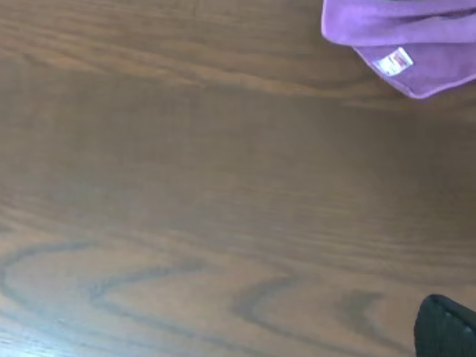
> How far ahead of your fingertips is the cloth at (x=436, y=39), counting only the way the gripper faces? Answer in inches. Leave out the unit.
14.8
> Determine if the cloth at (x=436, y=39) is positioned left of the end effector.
no
